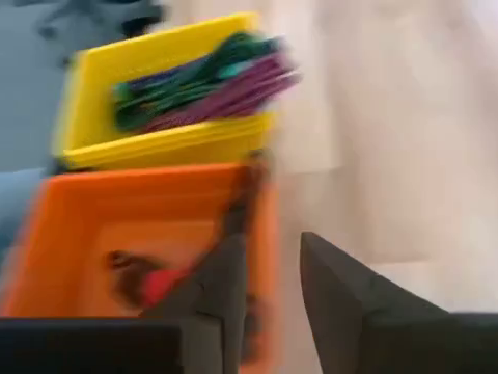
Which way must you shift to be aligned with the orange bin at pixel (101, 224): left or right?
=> left
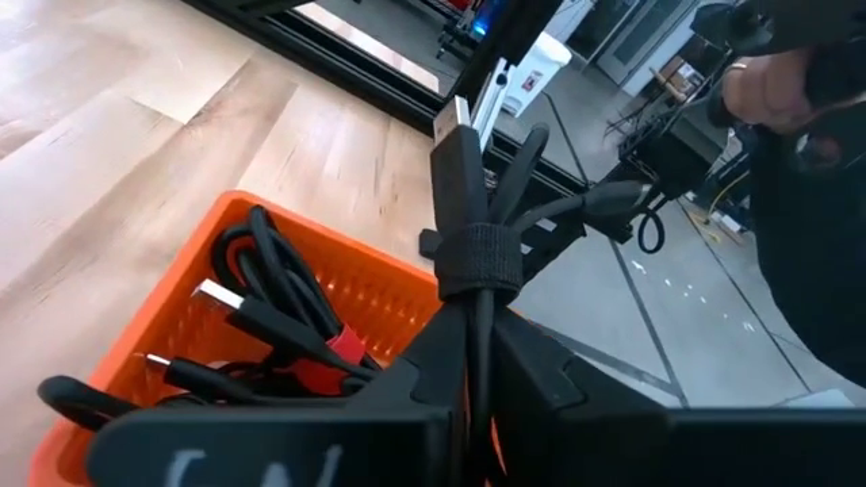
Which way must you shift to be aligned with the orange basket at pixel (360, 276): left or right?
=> left
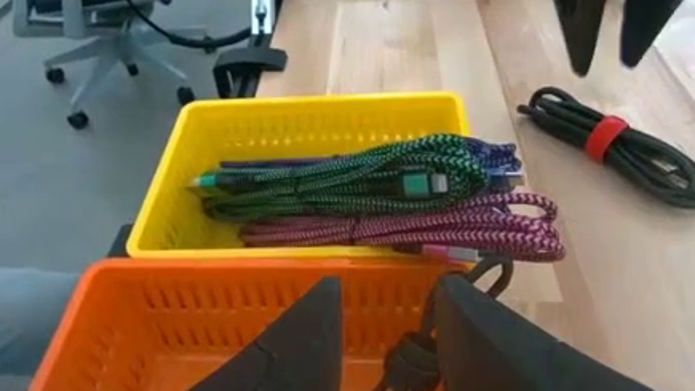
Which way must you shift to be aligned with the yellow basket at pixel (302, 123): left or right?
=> left
